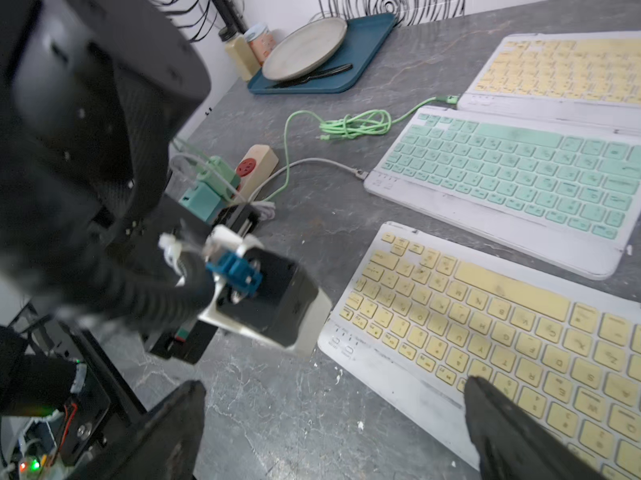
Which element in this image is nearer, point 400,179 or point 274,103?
point 400,179

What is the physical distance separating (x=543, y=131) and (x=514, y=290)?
0.174 meters

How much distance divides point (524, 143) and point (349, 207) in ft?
0.662

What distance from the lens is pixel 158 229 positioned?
15.4 cm

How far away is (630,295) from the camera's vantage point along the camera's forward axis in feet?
0.607

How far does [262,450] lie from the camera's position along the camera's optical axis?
244mm

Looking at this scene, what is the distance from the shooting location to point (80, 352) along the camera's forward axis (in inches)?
15.90

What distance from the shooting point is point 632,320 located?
17.5cm

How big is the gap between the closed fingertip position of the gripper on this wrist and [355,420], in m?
0.160

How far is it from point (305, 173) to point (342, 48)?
0.321 m

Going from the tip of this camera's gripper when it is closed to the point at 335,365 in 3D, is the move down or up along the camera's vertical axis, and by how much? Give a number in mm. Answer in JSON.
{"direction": "down", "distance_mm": 60}

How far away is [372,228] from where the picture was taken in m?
0.312

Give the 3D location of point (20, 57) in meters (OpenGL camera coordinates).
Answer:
(-0.102, 0.058, -0.097)

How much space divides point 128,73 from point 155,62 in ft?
0.043

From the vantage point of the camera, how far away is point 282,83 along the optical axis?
584mm

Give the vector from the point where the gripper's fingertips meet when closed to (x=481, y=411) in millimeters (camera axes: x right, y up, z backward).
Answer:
(47, -2, 10)

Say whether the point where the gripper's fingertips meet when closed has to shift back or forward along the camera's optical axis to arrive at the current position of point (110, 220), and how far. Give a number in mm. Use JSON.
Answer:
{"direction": "forward", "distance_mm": 53}

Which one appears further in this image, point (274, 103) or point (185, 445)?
point (274, 103)

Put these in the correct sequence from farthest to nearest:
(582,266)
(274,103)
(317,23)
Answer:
(317,23) > (274,103) > (582,266)

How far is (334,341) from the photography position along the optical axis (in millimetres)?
259

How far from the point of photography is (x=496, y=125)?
301 millimetres

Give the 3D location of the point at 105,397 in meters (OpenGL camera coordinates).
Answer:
(-0.257, -0.177, -0.338)

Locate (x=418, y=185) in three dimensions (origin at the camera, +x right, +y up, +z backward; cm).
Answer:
(11.4, 5.9, -30.6)

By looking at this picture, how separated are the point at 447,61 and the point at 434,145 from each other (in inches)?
6.92

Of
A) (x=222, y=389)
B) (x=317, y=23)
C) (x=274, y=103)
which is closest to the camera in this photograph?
(x=222, y=389)

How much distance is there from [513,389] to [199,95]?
256 millimetres

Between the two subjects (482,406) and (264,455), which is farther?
(264,455)
